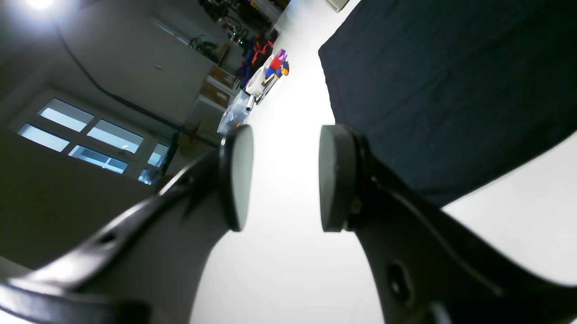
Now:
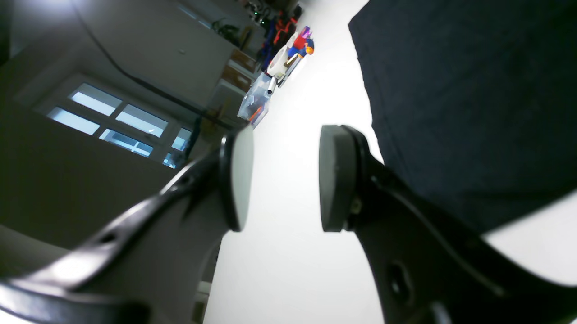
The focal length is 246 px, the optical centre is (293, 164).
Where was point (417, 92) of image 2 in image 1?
[371, 113]
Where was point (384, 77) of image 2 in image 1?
[347, 99]
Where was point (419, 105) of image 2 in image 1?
[372, 124]
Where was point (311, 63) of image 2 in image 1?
[286, 85]
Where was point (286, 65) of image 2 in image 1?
[263, 84]
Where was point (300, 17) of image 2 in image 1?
[276, 40]
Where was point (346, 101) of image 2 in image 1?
[317, 120]
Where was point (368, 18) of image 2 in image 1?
[334, 47]
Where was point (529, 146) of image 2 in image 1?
[444, 156]
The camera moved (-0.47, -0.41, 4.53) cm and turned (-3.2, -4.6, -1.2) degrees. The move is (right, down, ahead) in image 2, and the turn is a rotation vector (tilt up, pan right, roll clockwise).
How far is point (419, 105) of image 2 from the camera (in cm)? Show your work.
Same point in image 1: (372, 124)
Lens distortion: small
With the camera's turn undone = (372, 124) rotated by (3.2, 4.6, 1.2) degrees = (396, 110)
Disparity in x = 396 − 419 = -23 px
Pixels from centre = 396 − 293 = 103 px
Depth = (focal length × move right − pixels from centre × move ahead) / disparity = (246 × (-0.47) − 103 × 4.53) / (-23) = (-115.62 − 466.59) / (-23) = -582.21 / (-23) = 25.3 cm
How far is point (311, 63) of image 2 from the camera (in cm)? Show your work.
Same point in image 1: (286, 85)
Lens distortion: small
With the camera's turn undone = (286, 85) rotated by (3.2, 4.6, 1.2) degrees = (308, 70)
Disparity in y = 70 − 63 = 7 px, too small to triangulate
Estimated depth ≈ 63.4 cm
